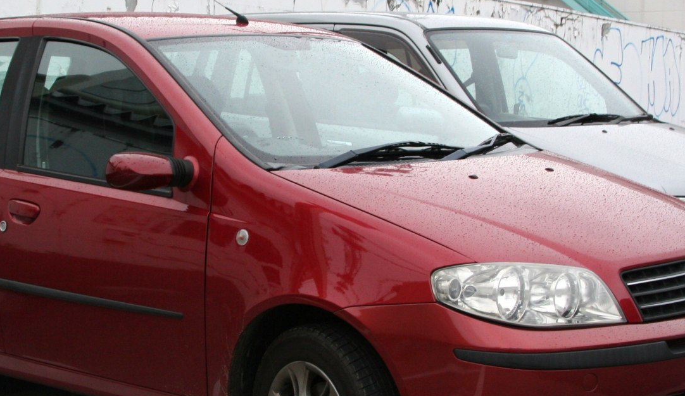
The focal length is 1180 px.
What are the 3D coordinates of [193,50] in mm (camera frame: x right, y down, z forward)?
(-539, -533, 4265)

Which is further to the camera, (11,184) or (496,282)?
(11,184)

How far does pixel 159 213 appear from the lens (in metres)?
3.87

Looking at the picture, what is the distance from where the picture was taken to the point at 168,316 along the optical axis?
151 inches

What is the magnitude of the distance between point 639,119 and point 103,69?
12.0 feet

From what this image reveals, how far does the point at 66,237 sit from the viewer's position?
4109mm

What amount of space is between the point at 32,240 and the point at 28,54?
771 mm

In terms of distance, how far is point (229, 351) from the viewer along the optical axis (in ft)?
12.1

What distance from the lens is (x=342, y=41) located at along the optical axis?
190 inches

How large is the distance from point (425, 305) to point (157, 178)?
1.02m

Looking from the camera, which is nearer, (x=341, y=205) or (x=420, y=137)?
(x=341, y=205)

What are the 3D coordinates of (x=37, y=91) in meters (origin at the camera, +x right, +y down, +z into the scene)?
(-1.16, -0.40, 4.45)

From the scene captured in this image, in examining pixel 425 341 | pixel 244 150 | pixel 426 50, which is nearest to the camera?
pixel 425 341

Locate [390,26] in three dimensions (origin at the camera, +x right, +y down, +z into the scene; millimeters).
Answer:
(269, -965, 6713)

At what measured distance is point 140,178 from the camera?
12.2 feet

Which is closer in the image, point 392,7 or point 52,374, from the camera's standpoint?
point 52,374

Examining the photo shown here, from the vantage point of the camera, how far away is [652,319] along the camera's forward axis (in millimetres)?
3382

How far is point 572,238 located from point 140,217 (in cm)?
142

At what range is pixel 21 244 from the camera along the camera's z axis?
4.27 meters

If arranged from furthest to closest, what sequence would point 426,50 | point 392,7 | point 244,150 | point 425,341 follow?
point 392,7 > point 426,50 > point 244,150 > point 425,341

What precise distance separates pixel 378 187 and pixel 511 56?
11.6 ft

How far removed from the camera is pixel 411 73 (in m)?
4.92

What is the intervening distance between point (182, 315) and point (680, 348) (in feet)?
5.06
